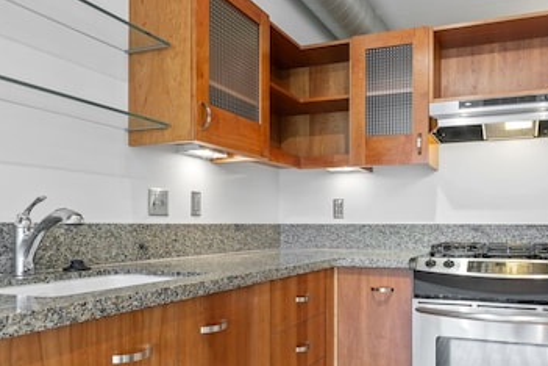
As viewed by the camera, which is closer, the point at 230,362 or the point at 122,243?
the point at 230,362

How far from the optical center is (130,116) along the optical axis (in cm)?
178

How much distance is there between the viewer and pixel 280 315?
175 centimetres

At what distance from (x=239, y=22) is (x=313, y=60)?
0.87m

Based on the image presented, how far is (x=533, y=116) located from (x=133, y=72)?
1761mm

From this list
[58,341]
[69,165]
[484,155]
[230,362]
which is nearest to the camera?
[58,341]

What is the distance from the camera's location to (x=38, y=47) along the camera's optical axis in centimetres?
168

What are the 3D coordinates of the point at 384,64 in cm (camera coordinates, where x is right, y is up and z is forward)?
(61, 63, 252)

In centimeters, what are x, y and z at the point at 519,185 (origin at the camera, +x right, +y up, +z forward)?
(138, -1, 245)

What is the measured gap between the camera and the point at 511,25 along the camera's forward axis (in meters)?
2.33

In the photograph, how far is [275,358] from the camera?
66.9 inches

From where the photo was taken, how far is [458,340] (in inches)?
74.0

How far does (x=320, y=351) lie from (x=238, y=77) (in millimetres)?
1276

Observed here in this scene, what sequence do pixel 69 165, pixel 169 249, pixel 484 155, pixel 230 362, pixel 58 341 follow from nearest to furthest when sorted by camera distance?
pixel 58 341 < pixel 230 362 < pixel 69 165 < pixel 169 249 < pixel 484 155

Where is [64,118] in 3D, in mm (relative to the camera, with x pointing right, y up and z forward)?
(-691, 209, 1742)

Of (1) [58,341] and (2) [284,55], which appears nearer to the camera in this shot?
(1) [58,341]

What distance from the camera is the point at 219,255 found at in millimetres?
2414

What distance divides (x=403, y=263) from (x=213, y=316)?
101 centimetres

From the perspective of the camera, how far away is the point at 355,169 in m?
2.79

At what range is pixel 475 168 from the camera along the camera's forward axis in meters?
2.57

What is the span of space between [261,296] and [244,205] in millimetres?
1118

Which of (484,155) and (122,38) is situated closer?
(122,38)

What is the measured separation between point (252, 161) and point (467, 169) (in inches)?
48.5
